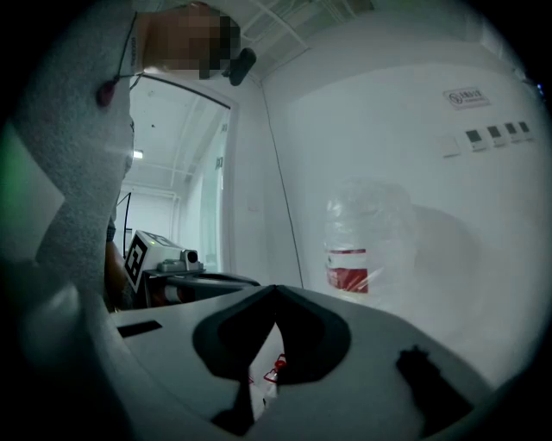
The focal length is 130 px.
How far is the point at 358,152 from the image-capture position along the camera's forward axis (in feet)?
1.568

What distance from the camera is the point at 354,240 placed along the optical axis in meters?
0.264

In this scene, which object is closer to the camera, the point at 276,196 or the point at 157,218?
the point at 276,196

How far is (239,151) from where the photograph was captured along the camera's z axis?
2.695ft

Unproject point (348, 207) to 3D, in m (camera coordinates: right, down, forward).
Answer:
(0.171, -0.030, 0.287)

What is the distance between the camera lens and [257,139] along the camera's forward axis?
93.3 cm

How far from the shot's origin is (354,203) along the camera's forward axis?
0.898 ft

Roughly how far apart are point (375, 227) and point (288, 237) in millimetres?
486

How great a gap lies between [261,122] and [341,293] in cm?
131.1

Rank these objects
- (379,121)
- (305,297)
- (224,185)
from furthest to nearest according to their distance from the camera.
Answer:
(224,185) → (379,121) → (305,297)

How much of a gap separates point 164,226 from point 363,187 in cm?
435.7

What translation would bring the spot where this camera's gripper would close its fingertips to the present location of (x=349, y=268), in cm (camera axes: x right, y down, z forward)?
(17.4, 5.7, 15.7)

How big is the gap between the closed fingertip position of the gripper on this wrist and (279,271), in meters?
0.661

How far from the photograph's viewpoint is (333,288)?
0.307 m

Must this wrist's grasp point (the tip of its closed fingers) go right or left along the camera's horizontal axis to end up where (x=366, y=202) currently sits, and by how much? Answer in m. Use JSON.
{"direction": "right", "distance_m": 0.205}

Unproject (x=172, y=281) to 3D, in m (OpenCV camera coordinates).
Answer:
(-0.113, 0.067, 0.111)

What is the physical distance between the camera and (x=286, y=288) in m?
0.099

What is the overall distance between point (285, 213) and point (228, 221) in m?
0.319

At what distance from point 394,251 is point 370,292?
3.89 inches

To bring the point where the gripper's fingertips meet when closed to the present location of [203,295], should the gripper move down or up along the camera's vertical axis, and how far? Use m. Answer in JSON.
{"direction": "down", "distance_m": 0.023}

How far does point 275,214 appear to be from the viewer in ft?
2.544

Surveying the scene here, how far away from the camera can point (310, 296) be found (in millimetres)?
82

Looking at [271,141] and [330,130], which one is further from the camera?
[271,141]

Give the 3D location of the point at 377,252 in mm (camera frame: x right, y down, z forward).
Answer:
(208, 68, 225)

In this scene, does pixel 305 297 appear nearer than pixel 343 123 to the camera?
Yes

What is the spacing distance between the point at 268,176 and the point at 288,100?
0.656 m

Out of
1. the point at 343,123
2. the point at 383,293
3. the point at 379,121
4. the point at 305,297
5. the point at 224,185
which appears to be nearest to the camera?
the point at 305,297
